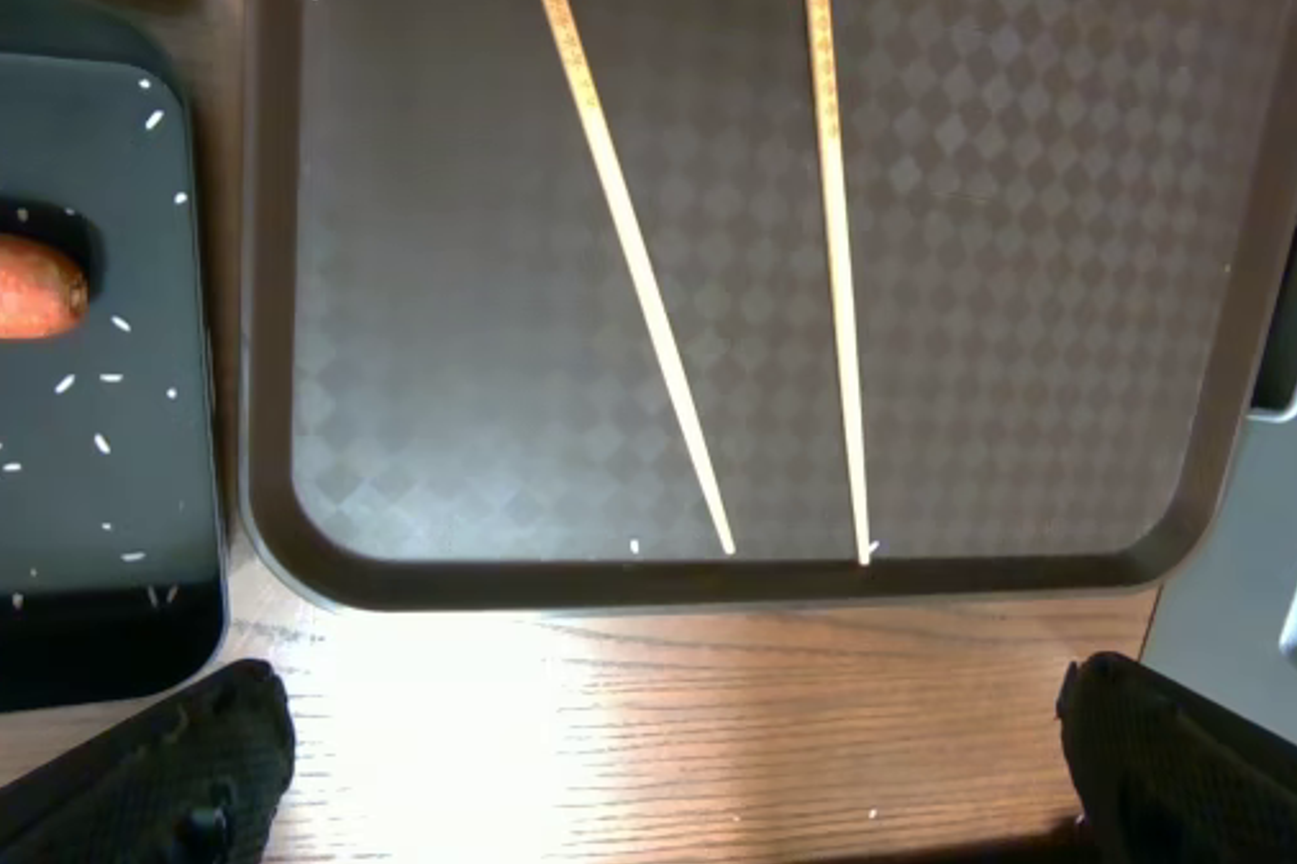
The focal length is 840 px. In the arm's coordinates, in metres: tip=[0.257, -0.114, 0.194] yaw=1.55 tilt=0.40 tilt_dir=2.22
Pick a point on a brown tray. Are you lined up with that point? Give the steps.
Brown tray: pixel (1082, 83)
Going straight down, the gripper lands at: (478, 383)
Error right in the picture: about 0.239 m
Error up in the picture: about 0.112 m
Picture right, in the arm's axes = (cos(yaw), sin(yaw)) = (cos(1.55), sin(1.55)) = (0.021, 1.000)
Picture up, in the arm's axes = (-sin(yaw), cos(yaw)) = (-1.000, 0.021)
Move = error right * picture right + error up * picture up = 0.239 * (0.021, 1.000) + 0.112 * (-1.000, 0.021) = (-0.107, 0.241) m
Goal = tip + move = (0.257, -0.114) + (-0.107, 0.241) = (0.150, 0.127) m
Length of the move = sqrt((-0.107)^2 + 0.241^2) = 0.264 m
Lined up (within 0.02 m)? 0.264 >= 0.02, so no
